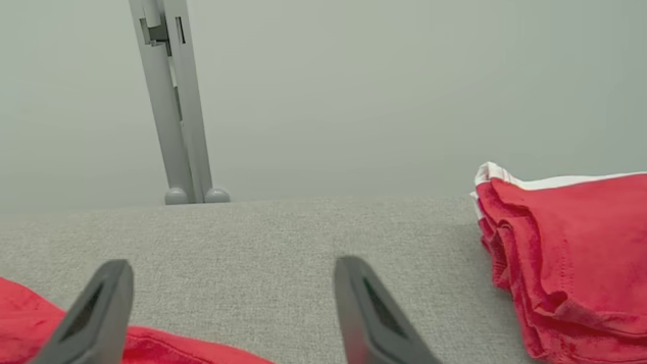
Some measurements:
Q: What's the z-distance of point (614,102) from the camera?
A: roughly 29.7 inches
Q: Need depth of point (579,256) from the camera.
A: roughly 12.1 inches
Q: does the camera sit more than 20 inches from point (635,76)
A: yes
